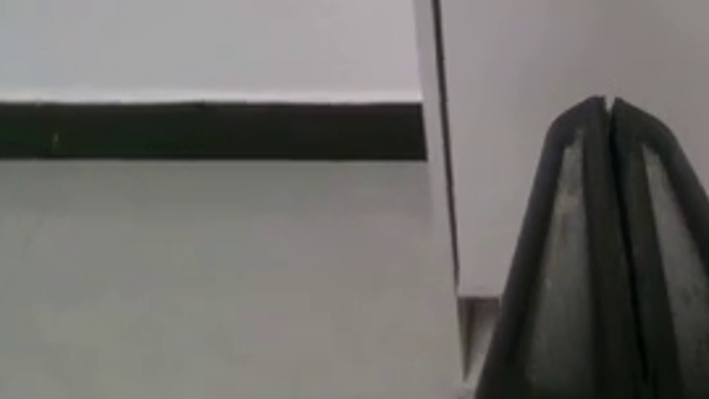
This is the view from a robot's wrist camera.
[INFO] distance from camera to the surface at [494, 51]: 16.8 inches
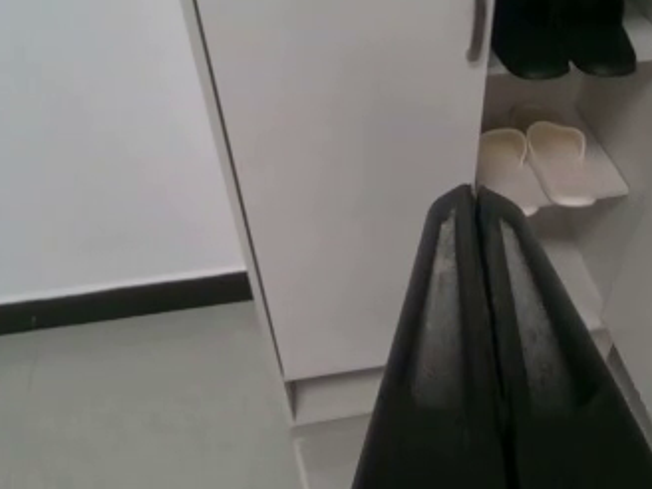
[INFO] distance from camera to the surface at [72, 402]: 43.9 inches
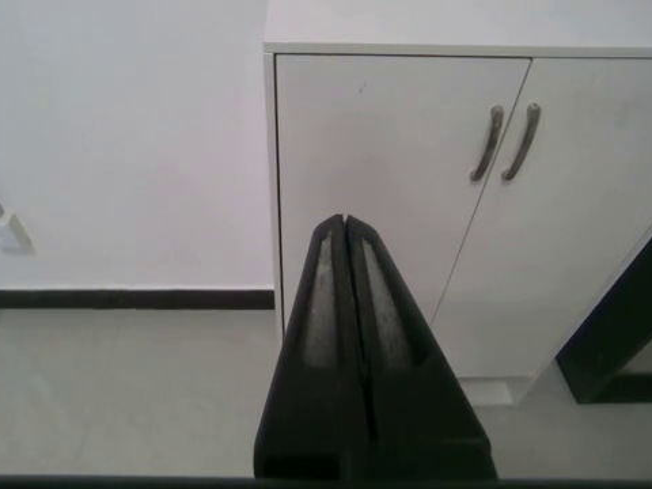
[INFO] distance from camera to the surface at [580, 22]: 18.4 inches
